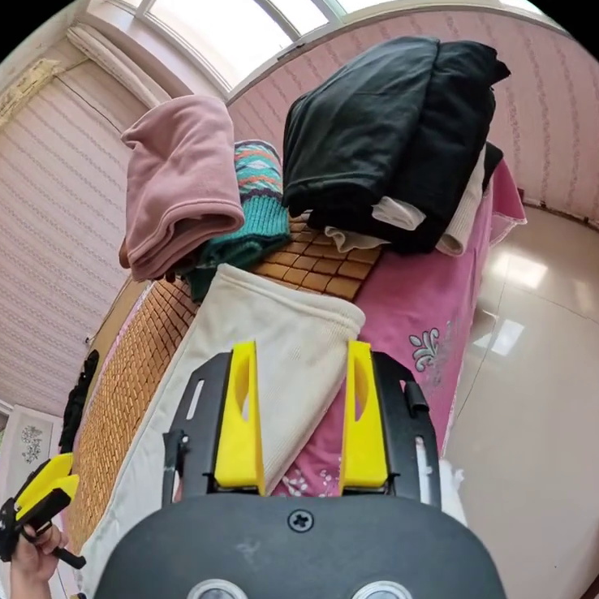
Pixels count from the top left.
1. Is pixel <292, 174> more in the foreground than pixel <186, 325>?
yes
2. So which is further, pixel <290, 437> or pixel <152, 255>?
pixel <152, 255>
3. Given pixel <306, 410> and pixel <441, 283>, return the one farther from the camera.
pixel <441, 283>
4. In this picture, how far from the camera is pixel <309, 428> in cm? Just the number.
20.2
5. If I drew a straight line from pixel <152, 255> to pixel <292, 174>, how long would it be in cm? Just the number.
29.4
